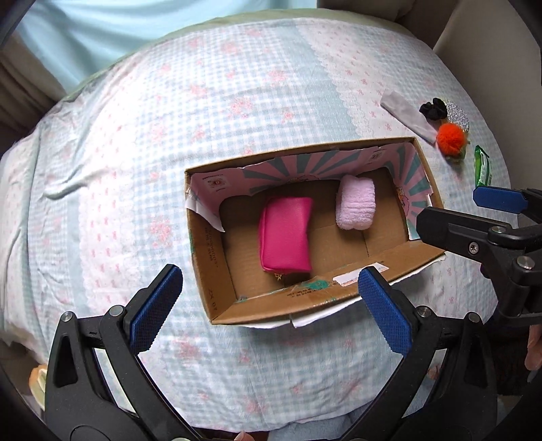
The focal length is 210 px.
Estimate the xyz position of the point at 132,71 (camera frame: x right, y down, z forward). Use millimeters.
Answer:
(-392, -394, 393)

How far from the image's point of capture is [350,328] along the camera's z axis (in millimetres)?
255

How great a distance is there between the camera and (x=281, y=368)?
9.51 inches

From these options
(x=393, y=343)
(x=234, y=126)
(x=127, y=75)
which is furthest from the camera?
(x=127, y=75)

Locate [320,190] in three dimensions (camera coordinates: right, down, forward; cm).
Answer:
(7.3, -3.0, 30.1)

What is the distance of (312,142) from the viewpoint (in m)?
0.329

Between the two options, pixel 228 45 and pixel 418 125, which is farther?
pixel 228 45

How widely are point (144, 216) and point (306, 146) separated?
0.274 m

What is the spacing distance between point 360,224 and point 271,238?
4.69 inches

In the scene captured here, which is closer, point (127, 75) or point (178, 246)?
point (178, 246)

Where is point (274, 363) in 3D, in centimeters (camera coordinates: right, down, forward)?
(0.5, 22.3, 24.5)

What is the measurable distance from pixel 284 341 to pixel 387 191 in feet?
0.926

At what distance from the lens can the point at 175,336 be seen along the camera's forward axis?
0.256m

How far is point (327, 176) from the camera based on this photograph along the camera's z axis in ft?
0.961

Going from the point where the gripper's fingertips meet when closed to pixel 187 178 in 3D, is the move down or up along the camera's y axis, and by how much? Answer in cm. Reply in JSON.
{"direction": "up", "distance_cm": 7.0}

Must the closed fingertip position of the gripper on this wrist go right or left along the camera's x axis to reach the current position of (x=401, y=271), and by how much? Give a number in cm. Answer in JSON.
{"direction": "right", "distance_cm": 13.5}

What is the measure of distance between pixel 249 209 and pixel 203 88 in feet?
0.918

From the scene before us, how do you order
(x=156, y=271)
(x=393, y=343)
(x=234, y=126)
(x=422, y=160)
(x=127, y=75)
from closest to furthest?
(x=393, y=343) → (x=422, y=160) → (x=156, y=271) → (x=234, y=126) → (x=127, y=75)

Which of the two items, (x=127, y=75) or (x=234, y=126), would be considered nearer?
(x=234, y=126)

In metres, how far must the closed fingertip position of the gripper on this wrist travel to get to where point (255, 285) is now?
0.155

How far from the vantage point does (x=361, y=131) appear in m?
0.336

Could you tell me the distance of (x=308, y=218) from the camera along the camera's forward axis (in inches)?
9.99

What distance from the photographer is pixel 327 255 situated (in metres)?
0.280

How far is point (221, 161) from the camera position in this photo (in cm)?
21.7

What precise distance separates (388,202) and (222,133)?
30.0 cm

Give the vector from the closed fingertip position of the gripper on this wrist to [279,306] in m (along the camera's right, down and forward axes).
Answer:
(0.009, 0.060, 0.060)

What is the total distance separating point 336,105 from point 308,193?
19.6cm
